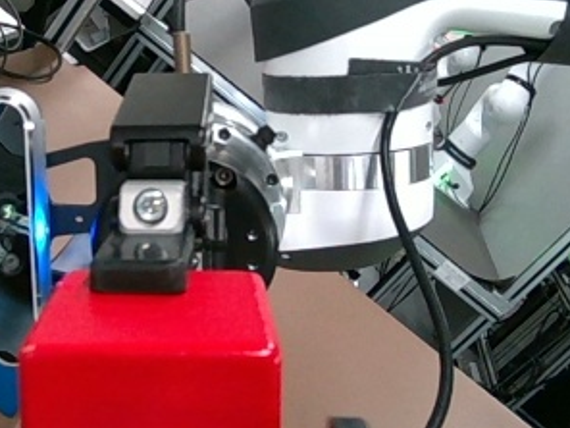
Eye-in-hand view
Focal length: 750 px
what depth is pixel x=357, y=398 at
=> 106.0 cm.
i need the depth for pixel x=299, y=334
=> 108.7 cm.
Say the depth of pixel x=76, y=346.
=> 19.1 cm.
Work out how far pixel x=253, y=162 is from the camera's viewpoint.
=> 36.1 cm.
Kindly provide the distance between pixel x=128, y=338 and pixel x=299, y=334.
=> 90.4 cm.
